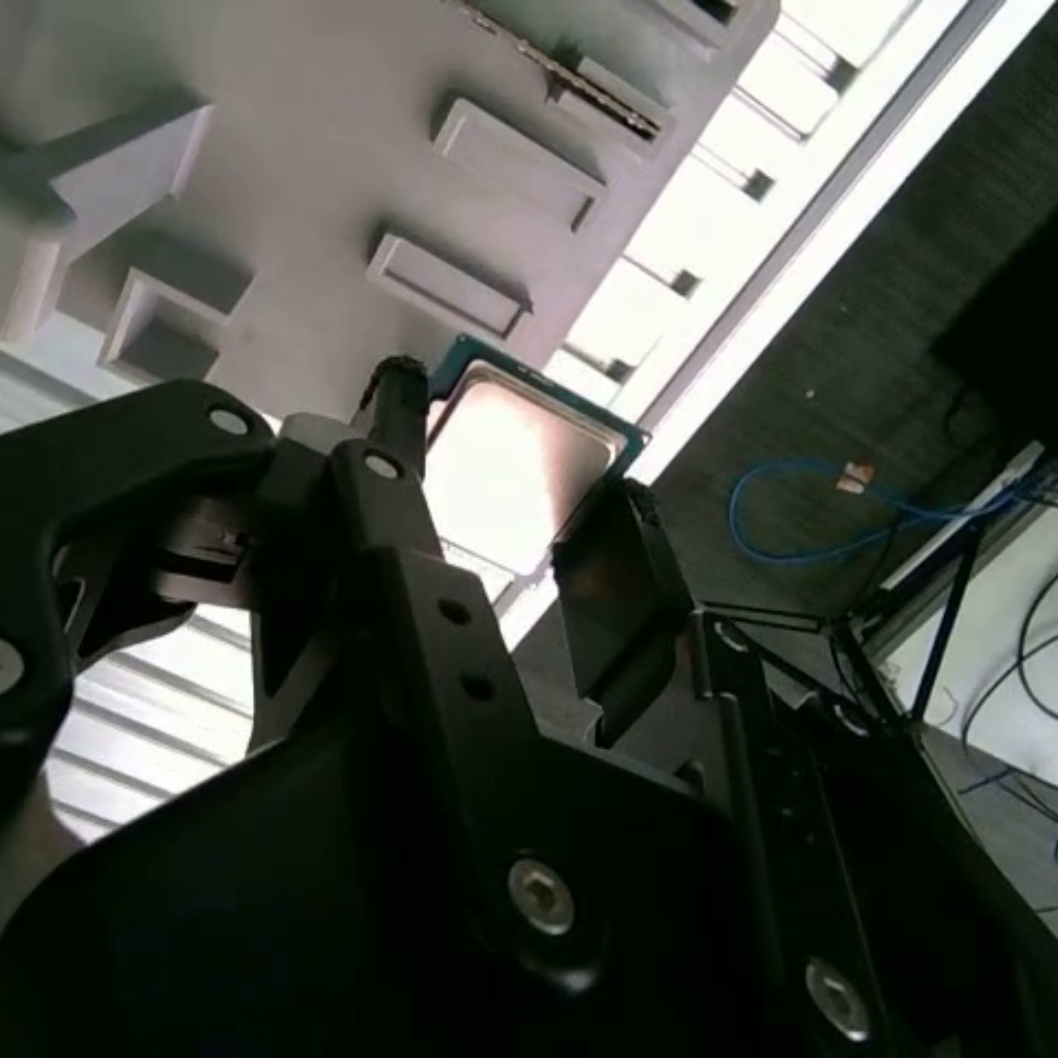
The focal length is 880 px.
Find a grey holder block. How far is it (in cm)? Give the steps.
Pixel: (406, 270)
Edge pixels: (374, 252), (513, 329)
Size in the image = √((513 − 374)² + (329 − 252)²) = 159 px
Physical size ≈ 5.5 cm
Distance = focal length × physical size ÷ size in the image = 880 × 5.5 ÷ 159 = 30.4 cm
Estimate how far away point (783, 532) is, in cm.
137.7
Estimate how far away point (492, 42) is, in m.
0.269
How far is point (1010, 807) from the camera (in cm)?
169.8
